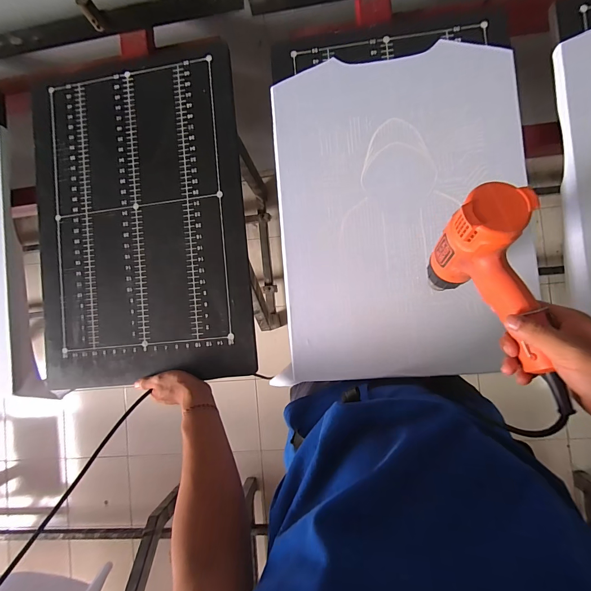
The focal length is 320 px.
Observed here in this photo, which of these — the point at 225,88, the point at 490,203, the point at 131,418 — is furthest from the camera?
the point at 131,418

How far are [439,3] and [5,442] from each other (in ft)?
9.82

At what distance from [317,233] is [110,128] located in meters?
0.44

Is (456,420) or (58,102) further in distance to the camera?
(58,102)

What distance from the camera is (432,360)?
51.5cm

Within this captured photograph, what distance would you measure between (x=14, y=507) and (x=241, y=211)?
8.148 feet

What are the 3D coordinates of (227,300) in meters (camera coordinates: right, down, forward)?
(-0.118, 0.008, 0.562)

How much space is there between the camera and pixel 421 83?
0.54 meters

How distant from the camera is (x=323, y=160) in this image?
1.832 feet

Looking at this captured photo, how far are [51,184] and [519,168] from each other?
832 mm

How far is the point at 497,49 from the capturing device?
52.9cm

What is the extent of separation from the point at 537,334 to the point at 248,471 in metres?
1.36

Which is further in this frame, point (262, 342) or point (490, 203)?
point (262, 342)

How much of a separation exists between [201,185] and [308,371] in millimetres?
379

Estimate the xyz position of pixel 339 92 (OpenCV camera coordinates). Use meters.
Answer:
(0.075, -0.347, 0.555)

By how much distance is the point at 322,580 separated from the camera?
8.60 inches

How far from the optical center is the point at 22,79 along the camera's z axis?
0.68m

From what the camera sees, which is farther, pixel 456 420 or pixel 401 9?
pixel 401 9

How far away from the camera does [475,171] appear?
1.734 feet

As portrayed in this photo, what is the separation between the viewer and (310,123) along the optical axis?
22.04 inches

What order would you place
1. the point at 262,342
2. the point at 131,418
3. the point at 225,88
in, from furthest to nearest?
the point at 131,418 → the point at 262,342 → the point at 225,88

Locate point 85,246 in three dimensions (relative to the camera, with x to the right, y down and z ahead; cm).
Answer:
(-39.5, -9.3, 61.1)

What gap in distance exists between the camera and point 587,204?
515mm
